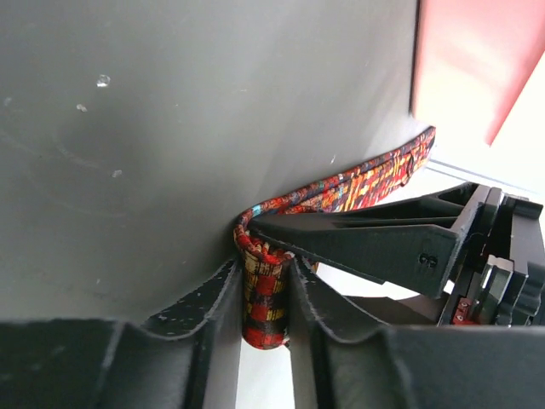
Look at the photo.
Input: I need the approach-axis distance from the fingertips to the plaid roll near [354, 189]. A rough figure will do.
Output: approximately 8 centimeters
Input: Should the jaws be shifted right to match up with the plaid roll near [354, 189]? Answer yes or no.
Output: yes
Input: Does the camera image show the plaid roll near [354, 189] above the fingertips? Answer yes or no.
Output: yes
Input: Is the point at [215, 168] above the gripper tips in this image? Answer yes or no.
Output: yes
